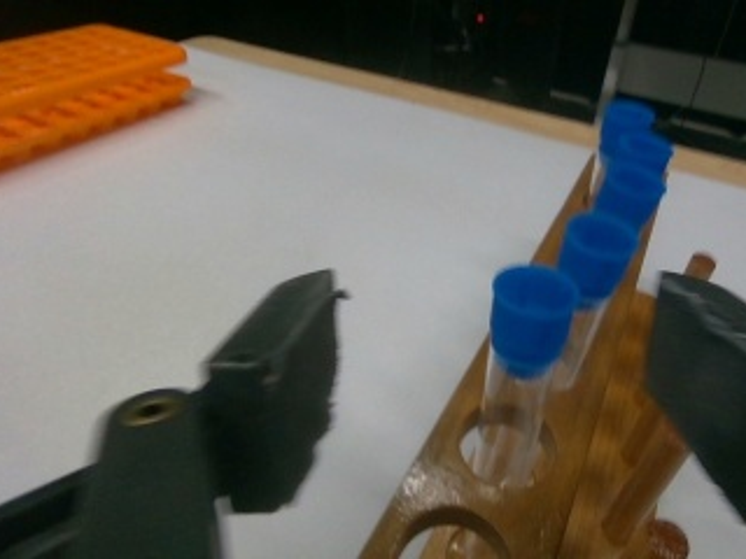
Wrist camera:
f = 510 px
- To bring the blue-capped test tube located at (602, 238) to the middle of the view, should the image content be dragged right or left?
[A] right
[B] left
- B
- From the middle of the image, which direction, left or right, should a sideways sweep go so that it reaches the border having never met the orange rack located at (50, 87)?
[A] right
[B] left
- A
